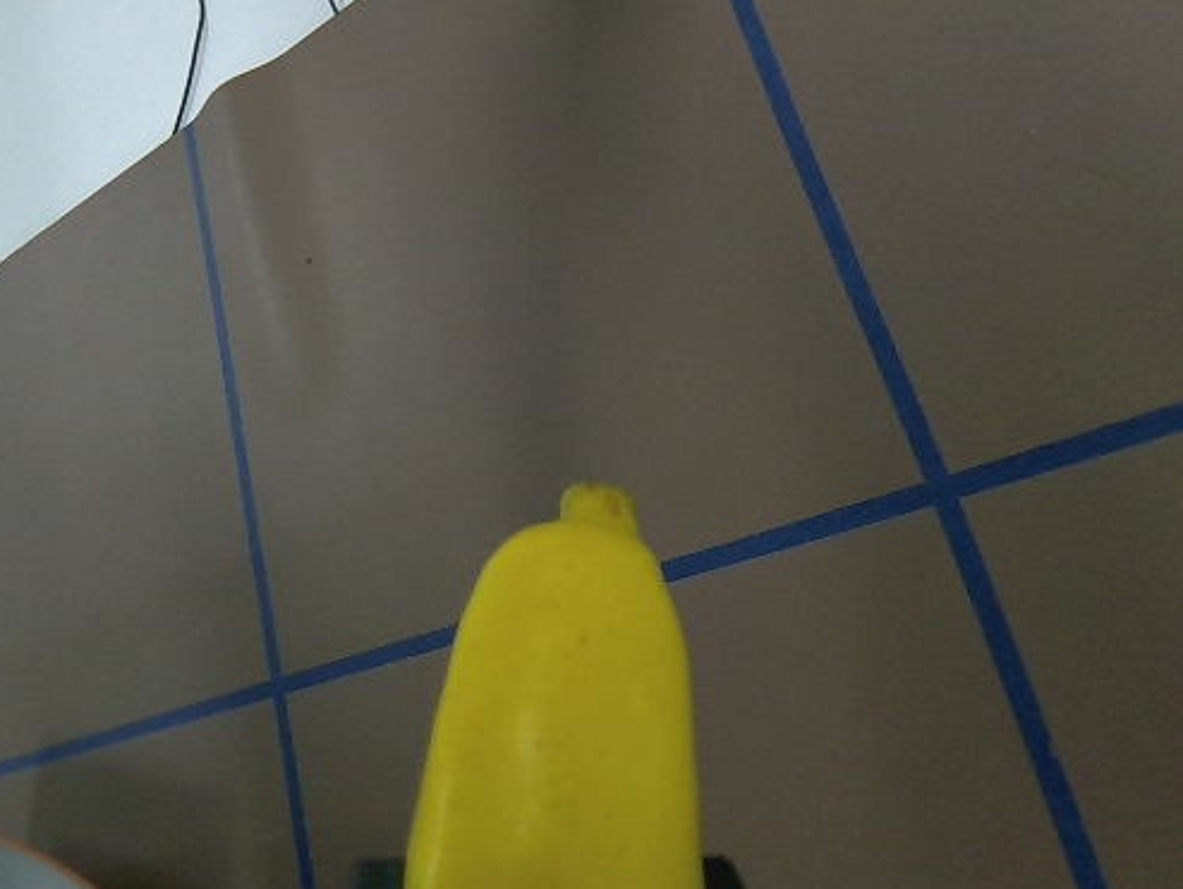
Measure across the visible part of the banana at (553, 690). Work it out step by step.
Physical span ≈ 3.2 cm
Endpoints: (444, 690), (690, 690)
Apparent span = 690 - 444 = 246 px
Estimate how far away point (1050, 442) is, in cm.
43.2
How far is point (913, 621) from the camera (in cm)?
45.2
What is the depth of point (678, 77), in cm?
56.1
